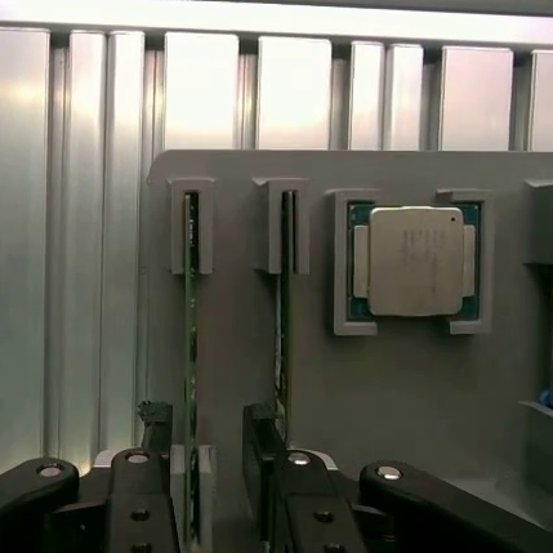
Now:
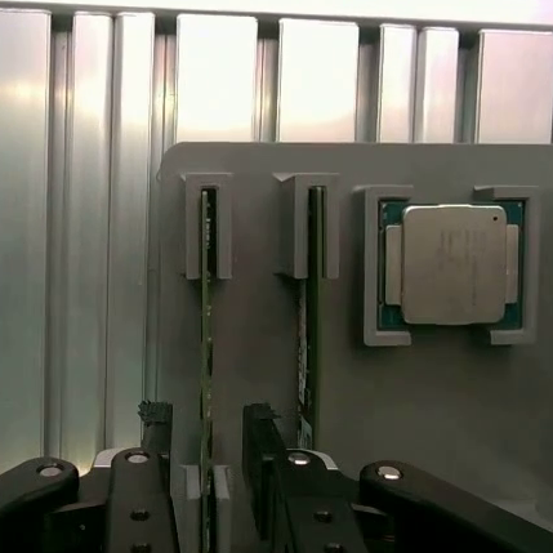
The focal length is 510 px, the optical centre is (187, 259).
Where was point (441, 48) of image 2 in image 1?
[407, 63]
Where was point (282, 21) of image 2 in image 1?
[262, 38]
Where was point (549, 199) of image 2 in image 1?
[504, 201]
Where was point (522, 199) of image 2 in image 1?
[478, 201]
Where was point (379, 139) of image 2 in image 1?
[350, 147]
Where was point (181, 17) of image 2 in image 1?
[168, 35]
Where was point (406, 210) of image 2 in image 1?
[372, 212]
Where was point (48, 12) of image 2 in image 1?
[47, 30]
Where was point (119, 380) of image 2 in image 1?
[112, 367]
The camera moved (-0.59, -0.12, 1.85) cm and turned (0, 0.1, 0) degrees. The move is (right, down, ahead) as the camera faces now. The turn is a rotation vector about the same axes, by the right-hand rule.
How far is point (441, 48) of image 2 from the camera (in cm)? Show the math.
In image 1: (407, 63)
Lens distortion: small
Corrected for the turn = (407, 63) rotated by (0, -0.1, 0) degrees = (406, 63)
Parallax in x = 406 - 441 = -35 px
Pixels from centre = 406 - 187 = 219 px
Depth = (focal length · move right - pixels from centre · move ahead) / parallax = (510 · (-0.59) - 219 · 1.85) / (-35) = (-300.9 - 405.15) / (-35) = -706.05 / (-35) = 20.2 cm
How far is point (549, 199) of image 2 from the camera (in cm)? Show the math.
In image 1: (504, 201)
Lens distortion: too large to triangulate
Estimated depth ≈ 19.5 cm
